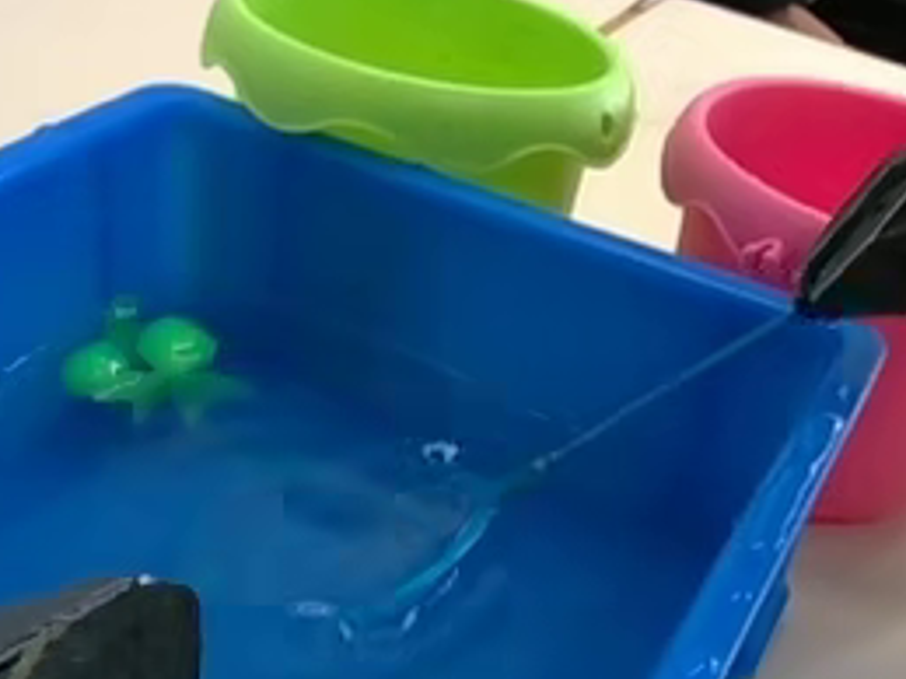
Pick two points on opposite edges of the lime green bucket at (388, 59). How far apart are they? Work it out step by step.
Actual span ≈ 11.0 cm
Edge pixels: (213, 7), (632, 132)
Span in pixels = √((632 - 213)² + (132 - 7)²) = 437 px
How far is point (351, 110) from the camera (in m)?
0.34
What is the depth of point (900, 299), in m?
0.28
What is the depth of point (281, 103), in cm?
34.0
